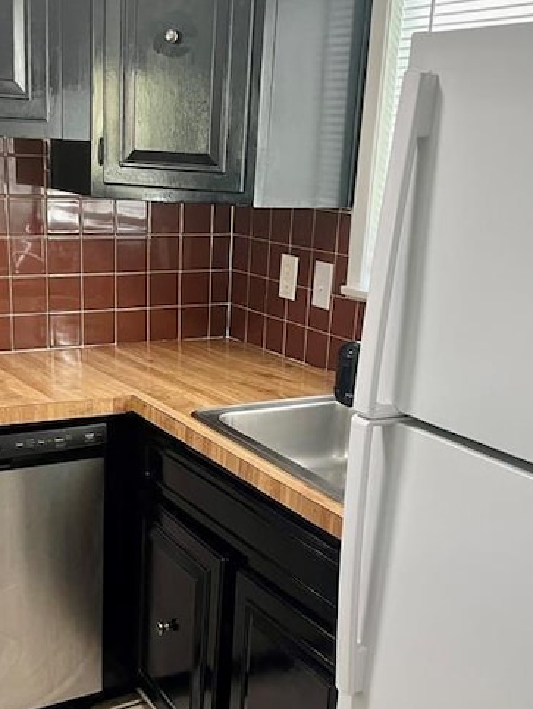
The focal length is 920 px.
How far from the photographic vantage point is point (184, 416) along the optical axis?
212cm

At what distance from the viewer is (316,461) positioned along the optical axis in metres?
2.35

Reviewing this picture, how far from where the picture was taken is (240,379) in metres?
2.51

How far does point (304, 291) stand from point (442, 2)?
0.82 m

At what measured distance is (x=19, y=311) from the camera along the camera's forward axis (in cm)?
268

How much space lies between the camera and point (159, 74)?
7.70 feet

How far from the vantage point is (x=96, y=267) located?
9.14 feet

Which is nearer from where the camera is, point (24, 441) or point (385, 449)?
point (385, 449)

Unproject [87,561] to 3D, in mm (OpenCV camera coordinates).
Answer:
(-468, 541, 2336)

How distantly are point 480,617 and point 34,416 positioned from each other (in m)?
1.31

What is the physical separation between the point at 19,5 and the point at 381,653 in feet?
5.62

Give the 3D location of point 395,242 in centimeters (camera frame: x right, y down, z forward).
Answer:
(16, -14, 121)

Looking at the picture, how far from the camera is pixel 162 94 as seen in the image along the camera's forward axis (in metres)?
2.36

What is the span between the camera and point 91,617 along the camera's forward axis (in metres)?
2.39

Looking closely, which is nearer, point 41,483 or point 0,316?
point 41,483

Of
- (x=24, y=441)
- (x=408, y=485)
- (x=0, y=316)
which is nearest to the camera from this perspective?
(x=408, y=485)

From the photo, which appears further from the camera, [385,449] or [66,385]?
[66,385]

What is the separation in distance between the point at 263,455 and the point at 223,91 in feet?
3.23

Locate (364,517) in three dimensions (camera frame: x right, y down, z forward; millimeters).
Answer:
(139, 231, 1292)

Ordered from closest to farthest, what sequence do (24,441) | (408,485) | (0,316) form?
(408,485) < (24,441) < (0,316)

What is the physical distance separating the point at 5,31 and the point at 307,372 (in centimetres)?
117

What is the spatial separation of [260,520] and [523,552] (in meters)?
0.86

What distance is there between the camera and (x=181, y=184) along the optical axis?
240cm
